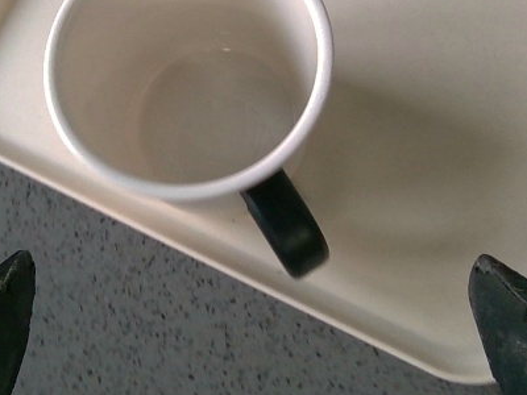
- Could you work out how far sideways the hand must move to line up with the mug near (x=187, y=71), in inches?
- Lining my fingers up with the mug near (x=187, y=71) takes a sideways move of 0.8 in to the left.
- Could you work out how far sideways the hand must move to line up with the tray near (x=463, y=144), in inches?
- Lining my fingers up with the tray near (x=463, y=144) takes a sideways move of 4.2 in to the right.
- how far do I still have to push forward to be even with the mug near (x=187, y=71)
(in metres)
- For the fingertips to be even with the mug near (x=187, y=71), the arm must advance 0.168 m.
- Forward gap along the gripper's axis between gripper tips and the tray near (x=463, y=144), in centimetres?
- Counting only the direction the gripper points, the tray near (x=463, y=144) is ahead of the jaw tips by 13.0 cm.
